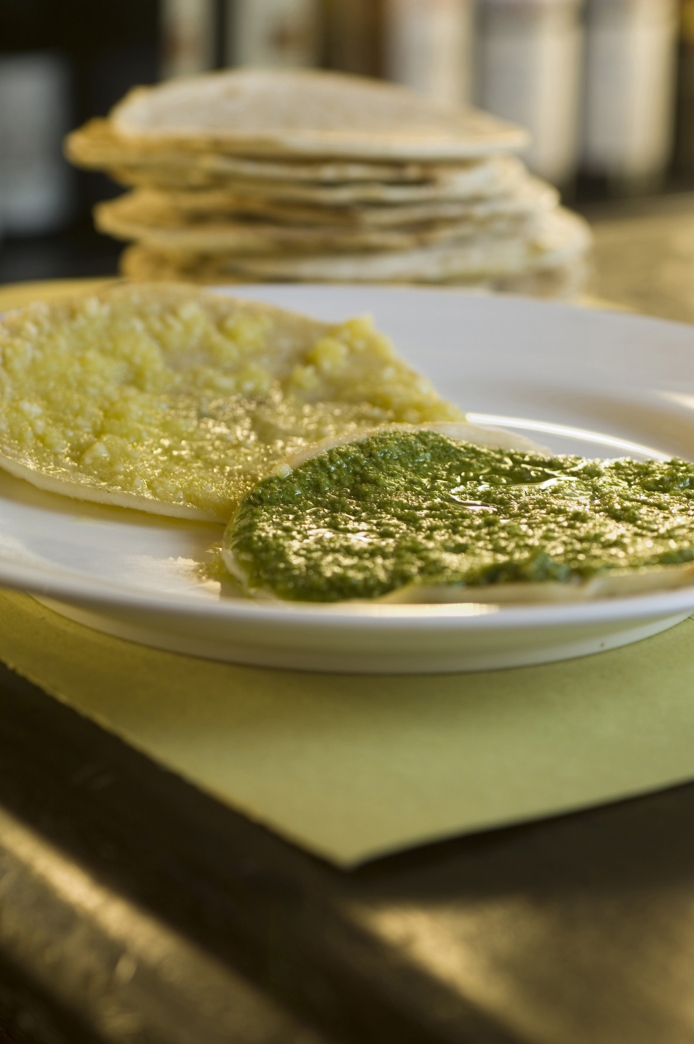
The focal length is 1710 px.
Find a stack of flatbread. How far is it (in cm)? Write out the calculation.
Pixel: (326, 186)
Endpoints: (67, 152), (585, 228)
Apparent size = √((585 − 67)² + (228 − 152)²) = 524 px
Physical size ≈ 16.0 cm
Depth = focal length × physical size ÷ apparent size = 1710 × 16.0 ÷ 524 = 52.2 cm
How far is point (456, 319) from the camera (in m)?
0.453
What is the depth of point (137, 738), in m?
0.309
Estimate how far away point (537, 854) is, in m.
0.298
